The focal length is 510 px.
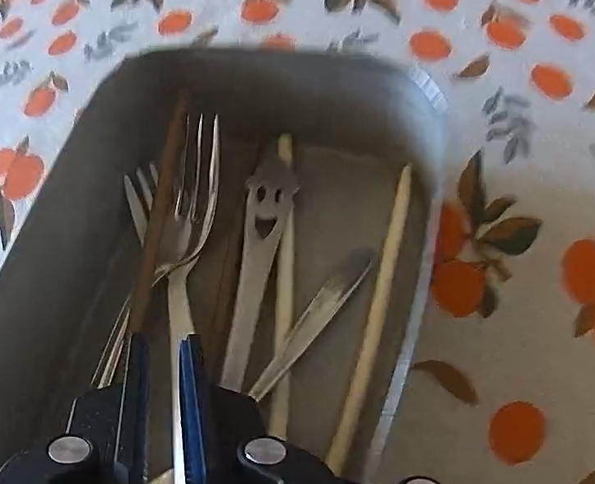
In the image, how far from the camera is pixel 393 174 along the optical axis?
194 mm

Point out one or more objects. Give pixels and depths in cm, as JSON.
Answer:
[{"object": "metal tray", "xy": [33, 248], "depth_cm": 14.9}]

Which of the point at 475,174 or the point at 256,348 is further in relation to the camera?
the point at 475,174

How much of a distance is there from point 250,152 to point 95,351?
0.331ft

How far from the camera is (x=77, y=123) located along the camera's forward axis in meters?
0.160

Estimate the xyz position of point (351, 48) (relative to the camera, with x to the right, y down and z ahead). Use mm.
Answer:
(30, -91, 233)

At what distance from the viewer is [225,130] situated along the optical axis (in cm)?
20.3

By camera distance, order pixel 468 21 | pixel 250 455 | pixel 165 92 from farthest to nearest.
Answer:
pixel 468 21 → pixel 165 92 → pixel 250 455

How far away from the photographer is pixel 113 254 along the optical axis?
193mm

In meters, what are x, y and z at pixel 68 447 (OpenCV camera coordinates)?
(-0.037, 0.035, 0.074)

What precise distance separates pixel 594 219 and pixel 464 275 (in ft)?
0.207

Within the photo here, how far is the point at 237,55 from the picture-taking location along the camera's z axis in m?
0.170

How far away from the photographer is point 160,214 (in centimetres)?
18.7

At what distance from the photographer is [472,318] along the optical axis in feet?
0.556

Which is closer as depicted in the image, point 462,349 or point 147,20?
point 462,349

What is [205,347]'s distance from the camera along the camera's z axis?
174mm

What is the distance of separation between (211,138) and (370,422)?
122mm
